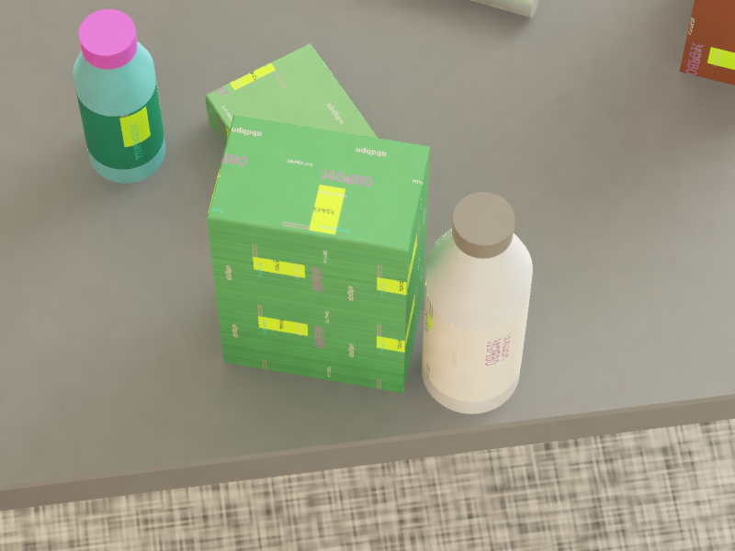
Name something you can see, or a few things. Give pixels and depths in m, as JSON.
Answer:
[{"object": "bottle", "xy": [118, 98], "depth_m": 1.241}]

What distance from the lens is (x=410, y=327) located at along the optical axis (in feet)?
3.995

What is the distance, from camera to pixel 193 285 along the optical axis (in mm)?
1283

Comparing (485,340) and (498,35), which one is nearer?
(485,340)

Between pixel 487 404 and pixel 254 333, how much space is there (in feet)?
0.429

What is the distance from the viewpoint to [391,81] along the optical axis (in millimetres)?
1349

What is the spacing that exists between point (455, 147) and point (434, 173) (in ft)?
0.070

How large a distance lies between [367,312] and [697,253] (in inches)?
8.69

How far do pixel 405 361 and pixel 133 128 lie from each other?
0.655ft

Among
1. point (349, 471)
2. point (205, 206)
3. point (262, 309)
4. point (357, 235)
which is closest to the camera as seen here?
point (357, 235)

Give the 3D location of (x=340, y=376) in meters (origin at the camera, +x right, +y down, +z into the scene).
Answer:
(-0.015, 0.055, 1.247)

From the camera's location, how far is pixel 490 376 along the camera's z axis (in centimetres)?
120.8

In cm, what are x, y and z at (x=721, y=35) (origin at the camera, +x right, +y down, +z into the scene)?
(20.1, -13.6, 130.9)

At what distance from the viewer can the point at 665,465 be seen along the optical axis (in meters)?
1.965

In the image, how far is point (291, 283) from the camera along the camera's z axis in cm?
116.4

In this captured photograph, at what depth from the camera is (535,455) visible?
1.969 meters

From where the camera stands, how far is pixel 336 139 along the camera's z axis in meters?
1.144

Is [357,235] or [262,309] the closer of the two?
[357,235]
